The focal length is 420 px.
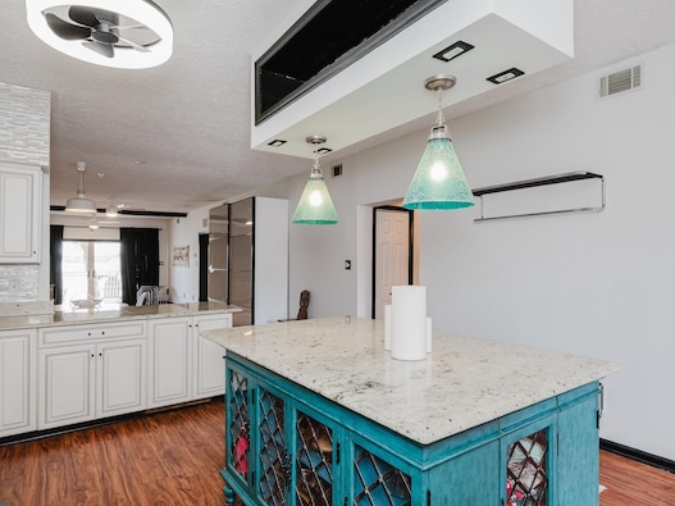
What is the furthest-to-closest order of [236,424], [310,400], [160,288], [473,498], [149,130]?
[160,288]
[149,130]
[236,424]
[310,400]
[473,498]

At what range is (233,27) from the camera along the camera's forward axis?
2.24 m

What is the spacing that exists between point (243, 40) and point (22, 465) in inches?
115

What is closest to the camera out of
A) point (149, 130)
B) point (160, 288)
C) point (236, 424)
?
point (236, 424)

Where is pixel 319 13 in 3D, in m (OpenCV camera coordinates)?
(-0.08, -1.01, 1.79)

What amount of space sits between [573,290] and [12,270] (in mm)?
4106

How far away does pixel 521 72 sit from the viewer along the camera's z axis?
1.53 meters

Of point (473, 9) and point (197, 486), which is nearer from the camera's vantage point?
point (473, 9)

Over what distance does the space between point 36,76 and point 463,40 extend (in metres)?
2.89

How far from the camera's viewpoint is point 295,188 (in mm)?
6303

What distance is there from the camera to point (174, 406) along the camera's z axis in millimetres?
3614

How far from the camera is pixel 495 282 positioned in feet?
11.4

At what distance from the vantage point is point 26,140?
3035 mm

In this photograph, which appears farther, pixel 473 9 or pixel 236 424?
pixel 236 424

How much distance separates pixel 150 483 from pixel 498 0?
112 inches

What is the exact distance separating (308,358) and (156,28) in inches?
55.0

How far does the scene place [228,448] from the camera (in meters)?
2.24

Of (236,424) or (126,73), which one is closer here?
(236,424)

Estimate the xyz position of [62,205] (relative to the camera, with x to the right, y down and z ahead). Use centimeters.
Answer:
(-586, -100, 889)

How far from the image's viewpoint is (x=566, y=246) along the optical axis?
9.93 ft

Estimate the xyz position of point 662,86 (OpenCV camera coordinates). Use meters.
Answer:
(1.97, -1.01, 2.60)

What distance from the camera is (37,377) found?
114 inches

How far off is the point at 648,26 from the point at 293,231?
15.4 feet
